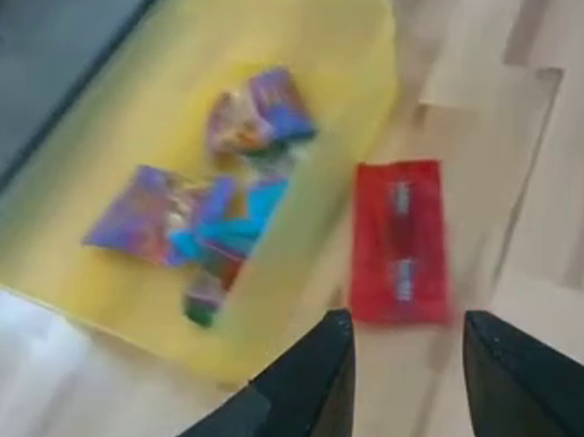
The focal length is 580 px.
the red packet at (397, 293) depth value	317 millimeters
estimated width of the red packet at (397, 293)	52 millimeters
